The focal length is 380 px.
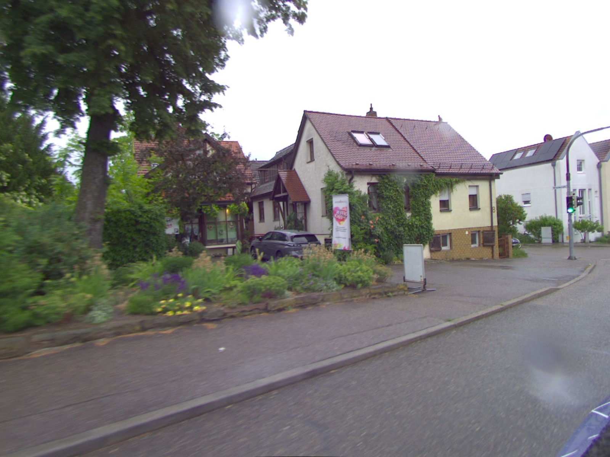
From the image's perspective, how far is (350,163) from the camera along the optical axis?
53.7 ft

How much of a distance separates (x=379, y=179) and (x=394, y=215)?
5.59ft

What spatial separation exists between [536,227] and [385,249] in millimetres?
26569

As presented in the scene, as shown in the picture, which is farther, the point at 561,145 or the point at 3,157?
the point at 561,145

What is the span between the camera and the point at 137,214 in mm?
11779

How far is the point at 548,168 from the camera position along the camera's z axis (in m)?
36.3

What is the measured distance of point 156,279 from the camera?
5.83m

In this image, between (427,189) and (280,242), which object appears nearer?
(280,242)

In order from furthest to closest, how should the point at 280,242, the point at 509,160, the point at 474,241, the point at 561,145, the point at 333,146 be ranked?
the point at 509,160, the point at 561,145, the point at 474,241, the point at 333,146, the point at 280,242

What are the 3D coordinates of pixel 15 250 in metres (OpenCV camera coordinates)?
(-4.26, 0.32, 5.53)

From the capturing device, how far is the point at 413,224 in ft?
56.9

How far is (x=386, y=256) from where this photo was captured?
15.9 m

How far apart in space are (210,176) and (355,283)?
702cm

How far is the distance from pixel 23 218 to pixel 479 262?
53.7 ft

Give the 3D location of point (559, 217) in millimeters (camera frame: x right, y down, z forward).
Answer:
(23558, -991, 35370)

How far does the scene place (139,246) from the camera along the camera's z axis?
471 inches

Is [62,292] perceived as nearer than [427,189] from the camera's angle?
Yes

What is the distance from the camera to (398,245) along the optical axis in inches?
673

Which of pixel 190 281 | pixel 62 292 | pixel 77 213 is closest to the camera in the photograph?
pixel 62 292

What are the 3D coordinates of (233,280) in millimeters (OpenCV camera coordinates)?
(-1275, 897, 6773)

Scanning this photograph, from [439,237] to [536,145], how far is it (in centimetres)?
2927

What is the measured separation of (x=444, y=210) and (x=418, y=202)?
1.81 m

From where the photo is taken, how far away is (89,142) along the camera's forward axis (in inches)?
312
